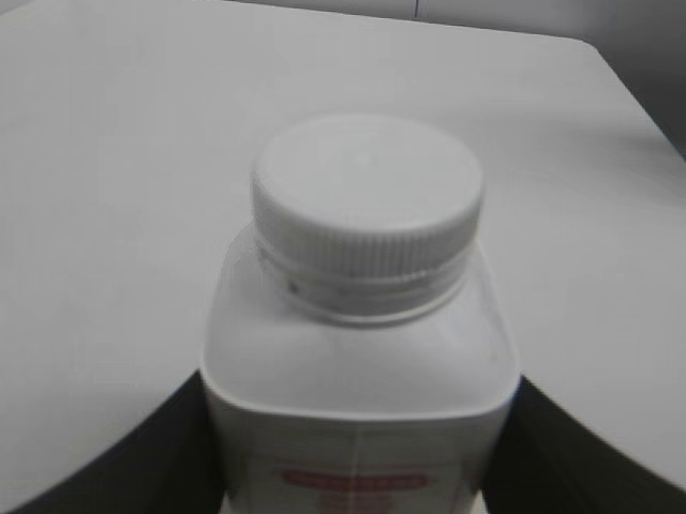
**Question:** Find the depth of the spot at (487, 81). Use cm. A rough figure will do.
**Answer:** Approx. 46 centimetres

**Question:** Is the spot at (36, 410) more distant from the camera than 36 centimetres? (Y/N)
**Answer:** N

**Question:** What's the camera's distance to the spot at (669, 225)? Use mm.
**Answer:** Approx. 315 millimetres

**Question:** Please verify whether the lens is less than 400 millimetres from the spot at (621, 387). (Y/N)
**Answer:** Y

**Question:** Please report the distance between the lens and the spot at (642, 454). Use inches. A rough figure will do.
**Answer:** Approx. 8 inches

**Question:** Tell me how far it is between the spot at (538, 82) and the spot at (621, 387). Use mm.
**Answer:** Approx. 329 millimetres

